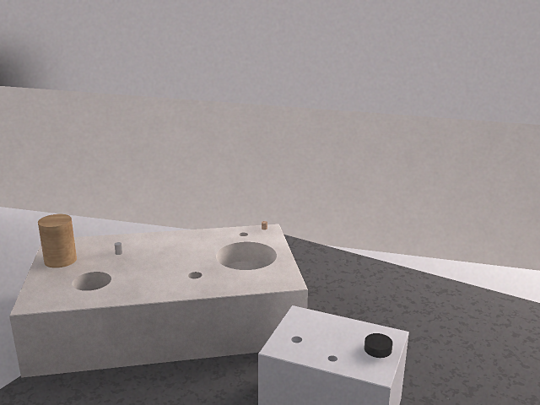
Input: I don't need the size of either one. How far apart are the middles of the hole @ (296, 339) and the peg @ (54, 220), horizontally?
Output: around 0.23 m
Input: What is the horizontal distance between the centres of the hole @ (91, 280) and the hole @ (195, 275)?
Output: around 0.08 m
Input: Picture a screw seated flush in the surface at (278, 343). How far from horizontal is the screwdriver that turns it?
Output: around 90°
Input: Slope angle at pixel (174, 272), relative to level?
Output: around 0°
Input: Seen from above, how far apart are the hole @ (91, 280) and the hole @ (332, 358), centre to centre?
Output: around 0.21 m
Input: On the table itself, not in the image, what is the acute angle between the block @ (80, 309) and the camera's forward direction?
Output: around 80°
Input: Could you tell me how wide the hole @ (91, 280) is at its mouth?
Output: around 0.03 m
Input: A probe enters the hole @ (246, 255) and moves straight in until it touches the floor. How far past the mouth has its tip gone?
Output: around 0.02 m
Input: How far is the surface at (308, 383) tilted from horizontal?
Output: around 90°
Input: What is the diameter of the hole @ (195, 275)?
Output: around 0.01 m
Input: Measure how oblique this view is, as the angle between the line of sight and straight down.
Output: around 68°
